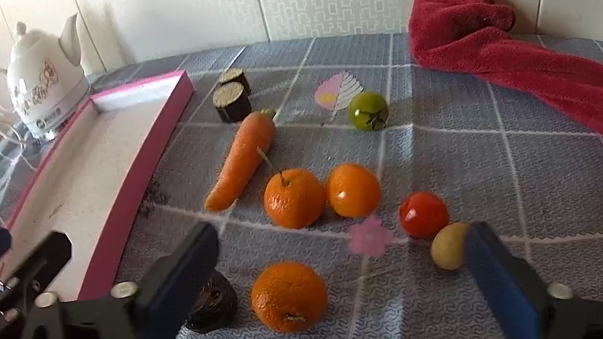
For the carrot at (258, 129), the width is 0.024 metres.
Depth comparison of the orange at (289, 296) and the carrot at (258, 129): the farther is the carrot.
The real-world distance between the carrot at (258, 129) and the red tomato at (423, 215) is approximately 0.145 metres.
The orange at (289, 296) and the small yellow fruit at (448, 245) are 0.088 metres apart.
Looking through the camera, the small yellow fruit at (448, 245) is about 0.157 metres away.
